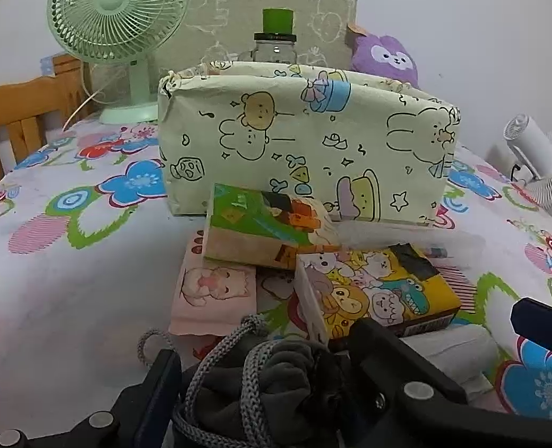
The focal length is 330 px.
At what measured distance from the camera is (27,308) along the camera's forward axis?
5.62 inches

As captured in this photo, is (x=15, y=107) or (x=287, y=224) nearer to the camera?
(x=287, y=224)

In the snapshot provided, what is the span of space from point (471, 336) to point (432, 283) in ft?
0.110

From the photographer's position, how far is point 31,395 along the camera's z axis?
0.100m

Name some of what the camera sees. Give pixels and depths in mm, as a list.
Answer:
- grey drawstring pouch (264,397): 73 mm
- green fan (118,26): 365 mm
- green lid (278,22): 477 mm
- pink pack (216,296): 151 mm

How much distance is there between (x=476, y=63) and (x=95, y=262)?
90.3 cm

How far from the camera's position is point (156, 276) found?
6.91 inches

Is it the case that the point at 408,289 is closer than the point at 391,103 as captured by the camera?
Yes

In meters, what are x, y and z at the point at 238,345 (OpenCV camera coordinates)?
(-0.012, 0.038, 0.098)

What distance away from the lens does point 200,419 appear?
0.248 feet

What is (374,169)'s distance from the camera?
0.209 m

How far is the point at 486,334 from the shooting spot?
126 mm

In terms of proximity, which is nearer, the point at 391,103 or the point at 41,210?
the point at 391,103

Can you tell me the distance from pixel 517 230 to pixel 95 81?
76.7 cm

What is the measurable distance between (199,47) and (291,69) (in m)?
0.397

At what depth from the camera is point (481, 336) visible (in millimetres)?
125

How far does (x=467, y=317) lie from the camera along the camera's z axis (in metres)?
0.162

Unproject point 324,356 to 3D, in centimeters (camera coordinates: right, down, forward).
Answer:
(1.4, 3.8, 8.8)
